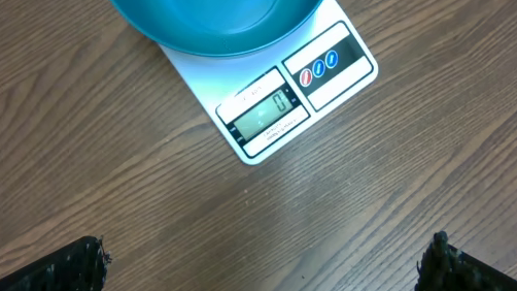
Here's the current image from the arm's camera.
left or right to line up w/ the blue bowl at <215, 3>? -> left
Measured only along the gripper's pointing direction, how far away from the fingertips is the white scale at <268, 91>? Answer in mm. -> 216 millimetres
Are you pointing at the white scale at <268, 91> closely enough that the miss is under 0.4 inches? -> no
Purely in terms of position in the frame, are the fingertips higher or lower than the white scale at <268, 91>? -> lower
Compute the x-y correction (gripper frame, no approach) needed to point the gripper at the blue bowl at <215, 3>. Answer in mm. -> 46 millimetres left, then 49 millimetres up
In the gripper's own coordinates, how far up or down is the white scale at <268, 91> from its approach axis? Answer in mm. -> 22 millimetres down
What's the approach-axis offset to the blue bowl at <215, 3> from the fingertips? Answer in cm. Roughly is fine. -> 24 centimetres
